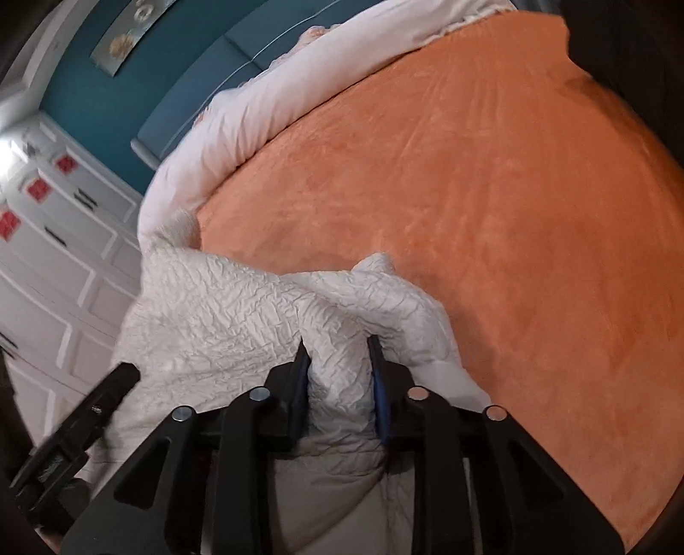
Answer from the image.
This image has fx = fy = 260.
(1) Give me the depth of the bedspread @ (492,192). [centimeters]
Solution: about 15.8 cm
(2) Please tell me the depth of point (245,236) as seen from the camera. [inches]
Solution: about 15.6 in
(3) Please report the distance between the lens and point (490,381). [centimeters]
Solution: about 10.5 cm
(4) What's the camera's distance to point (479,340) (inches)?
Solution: about 4.7 in
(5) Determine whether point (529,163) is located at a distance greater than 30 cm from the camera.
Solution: no
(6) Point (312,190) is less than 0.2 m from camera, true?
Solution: no
